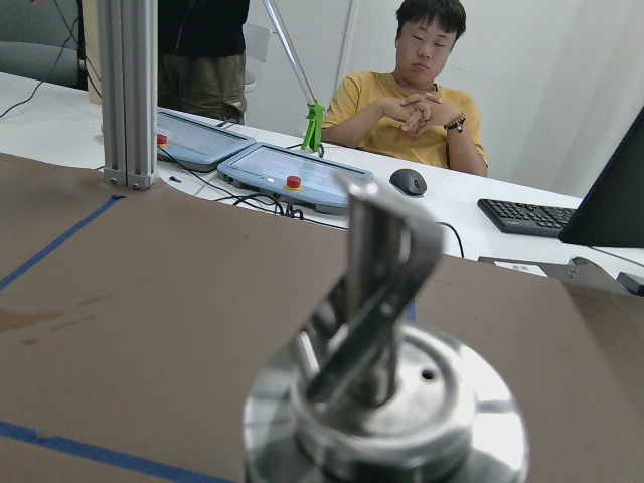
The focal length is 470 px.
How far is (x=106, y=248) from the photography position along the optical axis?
522 millimetres

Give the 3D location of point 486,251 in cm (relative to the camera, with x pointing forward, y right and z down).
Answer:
(91.1, 31.9, 2.2)

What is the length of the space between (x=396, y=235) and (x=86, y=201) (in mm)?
552

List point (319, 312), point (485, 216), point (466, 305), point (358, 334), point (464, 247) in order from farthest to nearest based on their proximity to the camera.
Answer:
point (485, 216) > point (464, 247) > point (466, 305) > point (319, 312) > point (358, 334)

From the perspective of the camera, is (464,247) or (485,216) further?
(485,216)

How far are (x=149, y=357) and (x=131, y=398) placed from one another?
4.5 cm

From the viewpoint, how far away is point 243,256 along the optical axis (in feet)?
1.831

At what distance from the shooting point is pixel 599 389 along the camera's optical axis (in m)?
0.463

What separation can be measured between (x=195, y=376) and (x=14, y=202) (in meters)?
0.362

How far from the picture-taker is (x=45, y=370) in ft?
1.199

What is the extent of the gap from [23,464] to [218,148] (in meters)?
0.832

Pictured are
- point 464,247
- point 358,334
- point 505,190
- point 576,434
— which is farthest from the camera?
point 505,190

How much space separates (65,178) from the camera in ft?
2.104

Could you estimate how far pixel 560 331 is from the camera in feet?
1.768

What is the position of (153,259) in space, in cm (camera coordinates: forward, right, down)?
(52.0, -19.0, 2.1)

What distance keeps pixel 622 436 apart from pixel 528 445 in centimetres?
10.1

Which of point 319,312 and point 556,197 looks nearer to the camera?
point 319,312

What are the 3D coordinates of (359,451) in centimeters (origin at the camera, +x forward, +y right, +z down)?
(16.5, 1.3, 7.5)

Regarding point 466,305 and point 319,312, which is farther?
point 466,305

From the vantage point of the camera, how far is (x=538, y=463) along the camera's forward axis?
374 mm

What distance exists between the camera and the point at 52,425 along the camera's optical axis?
12.89 inches

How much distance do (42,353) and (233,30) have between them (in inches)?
56.19

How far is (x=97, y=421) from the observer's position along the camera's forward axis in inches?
13.26
